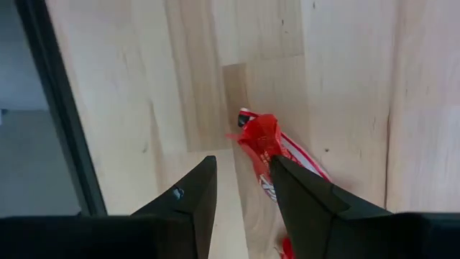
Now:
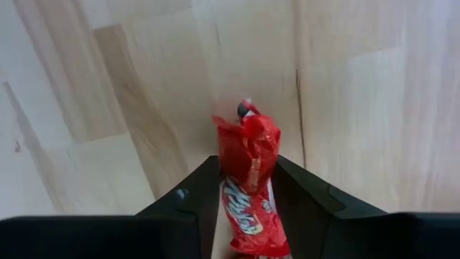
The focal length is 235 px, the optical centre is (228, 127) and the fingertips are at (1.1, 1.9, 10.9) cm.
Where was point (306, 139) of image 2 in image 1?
[390, 179]
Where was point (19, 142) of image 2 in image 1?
[147, 145]
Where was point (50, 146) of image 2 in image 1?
[168, 151]
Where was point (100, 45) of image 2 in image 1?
[225, 78]
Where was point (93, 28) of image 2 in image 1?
[222, 65]
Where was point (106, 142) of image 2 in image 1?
[212, 154]
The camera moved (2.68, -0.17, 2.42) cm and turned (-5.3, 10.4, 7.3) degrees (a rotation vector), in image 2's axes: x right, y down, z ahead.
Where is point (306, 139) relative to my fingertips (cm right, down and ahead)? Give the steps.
Match in image 1: (390, 179)
Lens distortion: small, but the parallax is too slight for a reliable depth
Depth by eye ≈ 11.8 cm
Right of the camera = (x - centre x) × depth / focal length = (306 - 228) × 11.8 / 235 = 3.9 cm
Down from the camera = (y - centre y) × depth / focal length = (139 - 127) × 11.8 / 235 = 0.6 cm
From the fingertips = (right, down, depth) - fingertips = (3.9, 0.6, 11.8) - (1.1, 1.9, 10.9) = (2.8, -1.3, 0.9) cm
Between the fingers? maybe
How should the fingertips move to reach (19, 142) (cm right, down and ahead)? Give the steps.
Match in image 1: (147, 145)
Lens distortion: small
Corrected for the turn = (147, 145) rotated by (5.3, -10.4, -7.3) degrees = (98, 138)
Disparity in x = 98 - 19 = 79 px
Pixels from centre = 98 - 228 = -130 px
Depth = (focal length × move right - pixels from centre × move ahead) / disparity = (235 × 2.68 - (-130) × 2.42) / 79 = (629.8 - (-314.6)) / 79 = 944.4 / 79 = 12.0 cm
Right of the camera ≈ -10.9 cm
Down from the camera ≈ 0.7 cm
From the fingertips = (right, down, depth) - fingertips = (-10.9, 0.7, 12.0) - (1.1, 1.9, 10.9) = (-12.0, -1.2, 1.1) cm
Between the fingers? no
